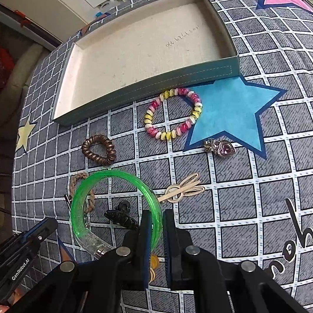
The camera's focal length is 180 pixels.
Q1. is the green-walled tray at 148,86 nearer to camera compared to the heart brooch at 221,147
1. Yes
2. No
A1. 2.

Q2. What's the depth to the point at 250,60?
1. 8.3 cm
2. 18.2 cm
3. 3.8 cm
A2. 2.

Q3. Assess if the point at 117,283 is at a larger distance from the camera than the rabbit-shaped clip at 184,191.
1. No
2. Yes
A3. 1.

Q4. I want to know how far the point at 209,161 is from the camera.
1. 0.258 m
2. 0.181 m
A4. 2.

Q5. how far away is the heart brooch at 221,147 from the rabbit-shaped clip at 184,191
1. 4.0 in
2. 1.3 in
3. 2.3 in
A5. 3.

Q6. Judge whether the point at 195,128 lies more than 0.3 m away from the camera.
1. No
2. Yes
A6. 1.

